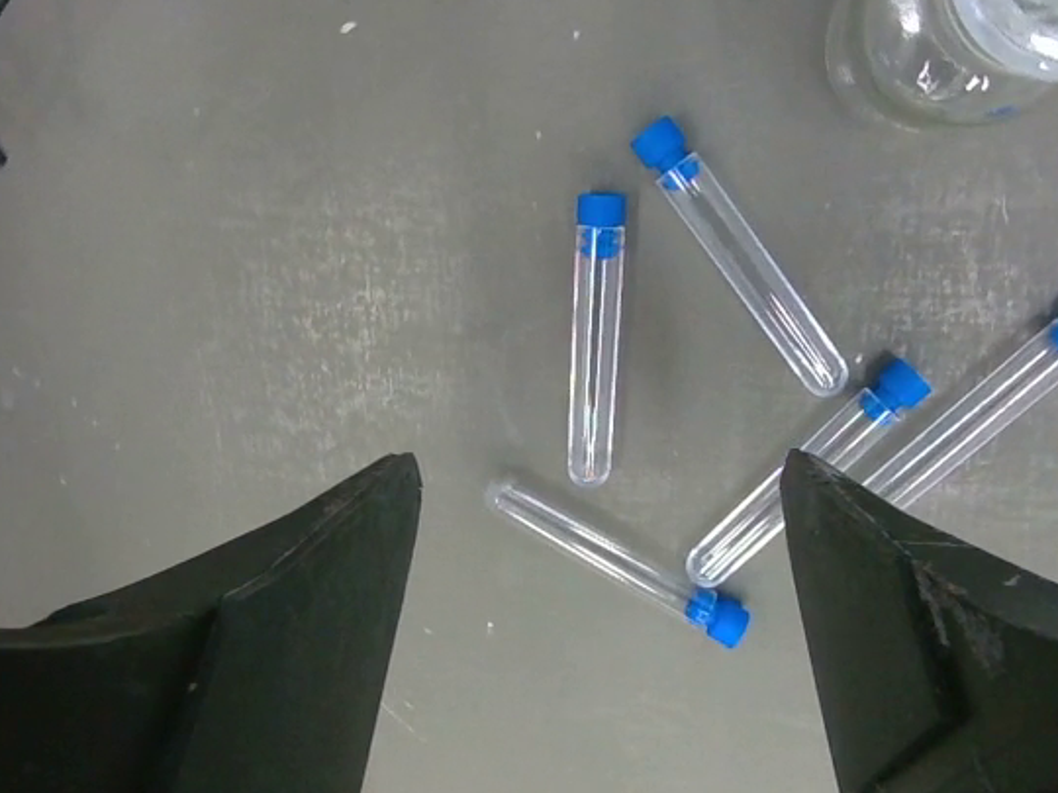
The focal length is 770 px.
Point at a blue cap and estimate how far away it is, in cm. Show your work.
Pixel: (720, 613)
Endpoints: (690, 599), (745, 632)
Span in the image = sqrt((745 - 690)**2 + (632 - 599)**2) = 64 px
Real span ~ 1.9 cm
Distance = focal length * real span / span in the image = 770 * 1.9 / 64 = 22.9 cm
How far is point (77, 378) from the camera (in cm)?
24.7
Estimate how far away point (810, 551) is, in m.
0.13
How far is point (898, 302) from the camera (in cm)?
21.0
